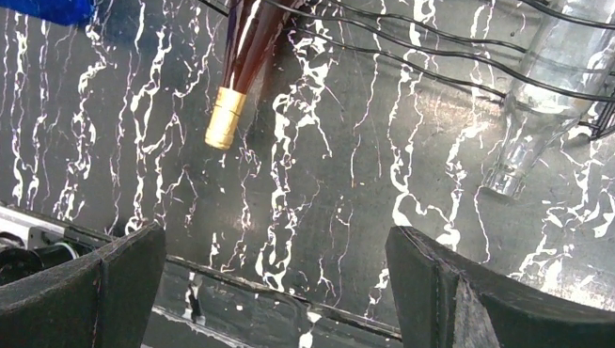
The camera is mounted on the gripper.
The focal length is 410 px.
[request] Is the spot at (408,179) out past 20 cm from the camera? Answer yes or no.
[reply] Yes.
[request] depth of the spot at (610,266)
[reply] About 33.1 cm.
[request] Tell me the distance from the viewpoint to the spot at (172,228).
[reply] About 51.0 cm.
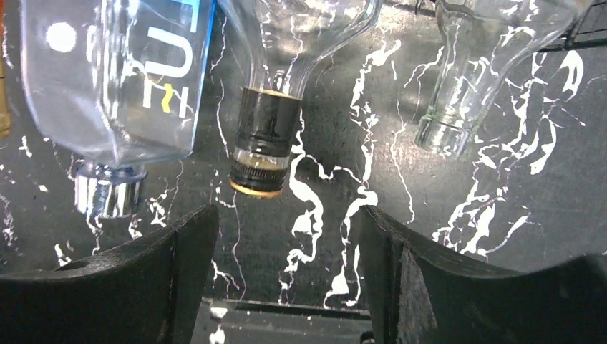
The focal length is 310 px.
[request] Is the spot at (273,233) out past 50 cm from the camera? Answer yes or no.
[reply] No.
[request] depth of the spot at (473,218)
[reply] About 22.3 cm.
[request] Tell me the distance from the viewpoint to the spot at (187,102).
[reply] About 17.1 cm.
